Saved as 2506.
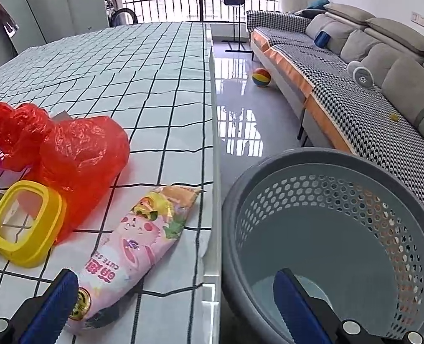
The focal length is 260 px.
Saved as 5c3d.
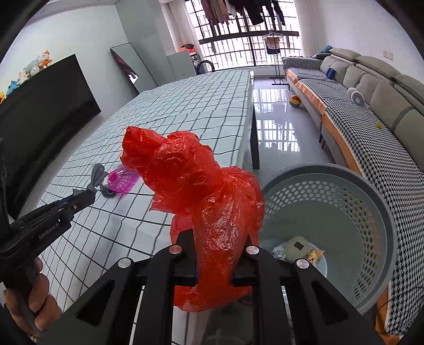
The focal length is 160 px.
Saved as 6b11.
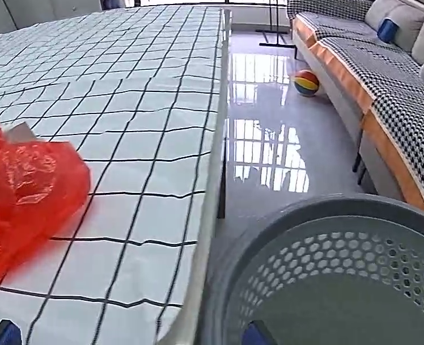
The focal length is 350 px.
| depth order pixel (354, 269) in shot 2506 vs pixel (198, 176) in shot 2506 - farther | pixel (354, 269) in shot 2506 |
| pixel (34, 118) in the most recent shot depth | 379 mm |
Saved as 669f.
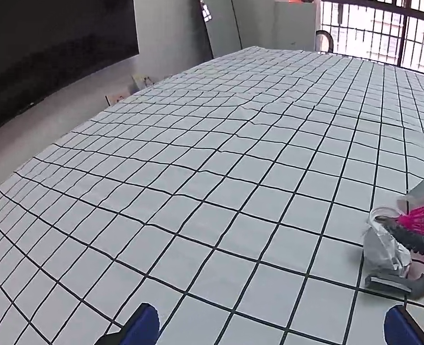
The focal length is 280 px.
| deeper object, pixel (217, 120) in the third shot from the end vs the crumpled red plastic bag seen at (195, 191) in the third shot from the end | pixel (217, 120) in the third shot from the end |
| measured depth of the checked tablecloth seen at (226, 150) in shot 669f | 359 mm |
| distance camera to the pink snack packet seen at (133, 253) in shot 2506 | 137 mm |
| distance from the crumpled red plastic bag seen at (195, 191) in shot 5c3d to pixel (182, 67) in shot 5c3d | 2446 mm |
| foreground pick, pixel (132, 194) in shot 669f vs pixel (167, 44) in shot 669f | pixel (132, 194) in shot 669f |
